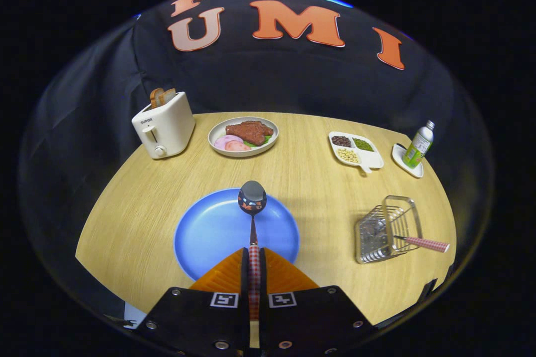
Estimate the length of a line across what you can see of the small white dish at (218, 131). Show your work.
True size ≈ 20.1 cm
Edges: (208, 139), (278, 134)
Apparent size = √((278 - 208)² + (139 - 134)²) = 70 px
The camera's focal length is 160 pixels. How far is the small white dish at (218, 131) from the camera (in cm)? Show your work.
Depth = focal length · true size / apparent size = 160 · 20.1 / 70 = 45.9 cm
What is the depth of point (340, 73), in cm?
42.1
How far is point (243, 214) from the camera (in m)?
0.28
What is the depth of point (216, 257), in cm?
22.9
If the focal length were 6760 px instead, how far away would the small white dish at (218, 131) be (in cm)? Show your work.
Depth = focal length · true size / apparent size = 6760 · 20.1 / 70 = 1941.1 cm
